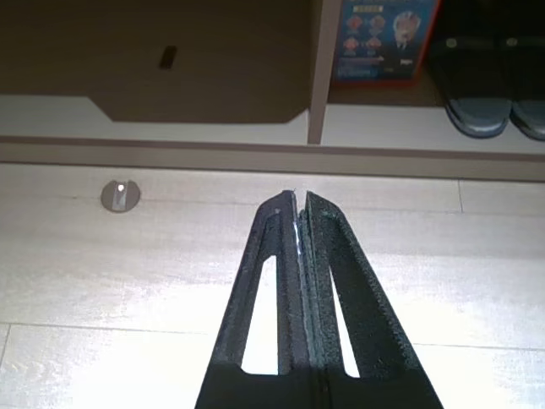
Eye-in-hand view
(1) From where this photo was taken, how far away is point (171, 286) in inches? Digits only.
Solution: 29.1
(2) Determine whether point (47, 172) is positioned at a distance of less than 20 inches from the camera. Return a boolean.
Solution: False
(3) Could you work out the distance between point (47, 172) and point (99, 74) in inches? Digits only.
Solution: 6.6
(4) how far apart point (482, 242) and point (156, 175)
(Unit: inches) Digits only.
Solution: 18.9
